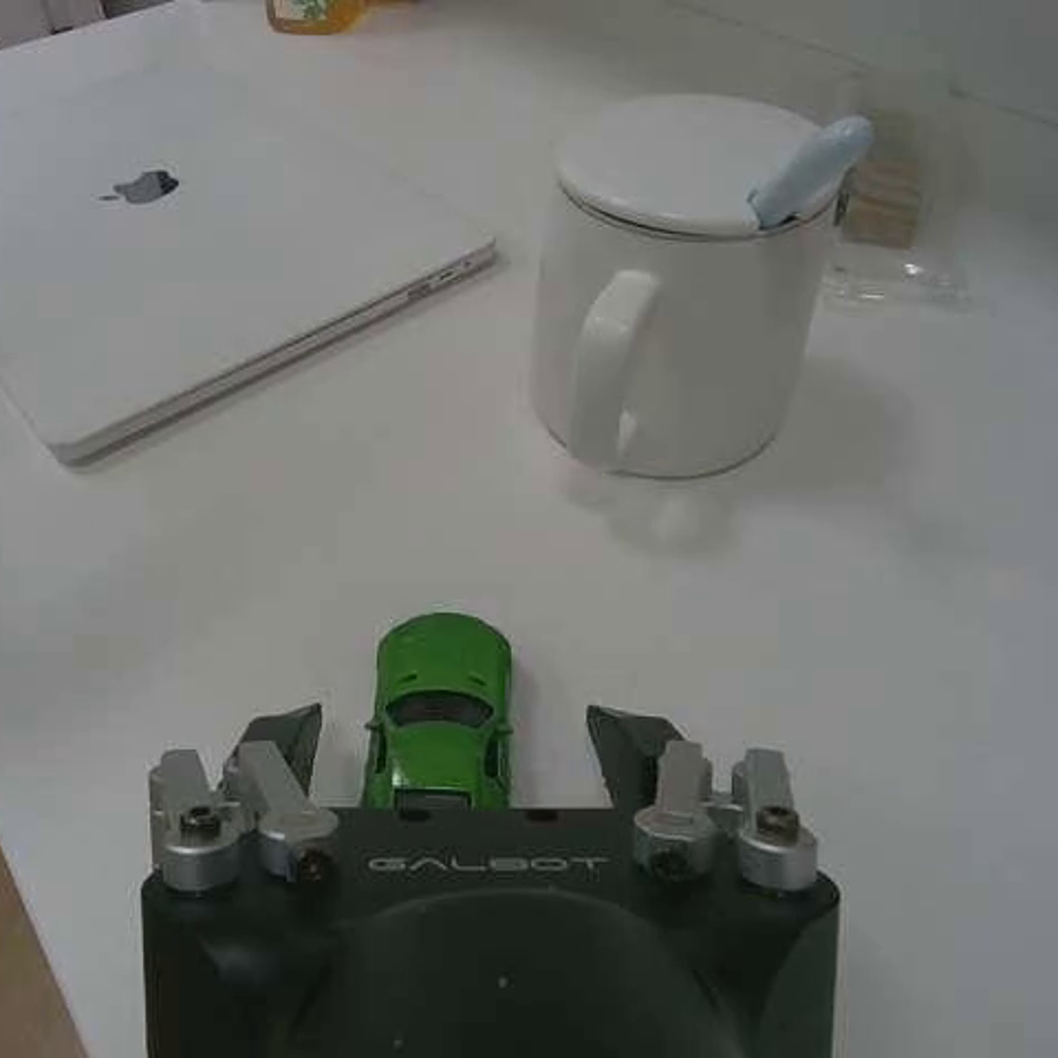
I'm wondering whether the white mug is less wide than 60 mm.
no
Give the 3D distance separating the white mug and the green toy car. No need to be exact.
134 mm
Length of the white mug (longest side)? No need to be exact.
123 mm
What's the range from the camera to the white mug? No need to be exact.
244 mm
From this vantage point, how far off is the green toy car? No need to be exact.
226 mm
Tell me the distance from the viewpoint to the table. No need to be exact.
248 mm
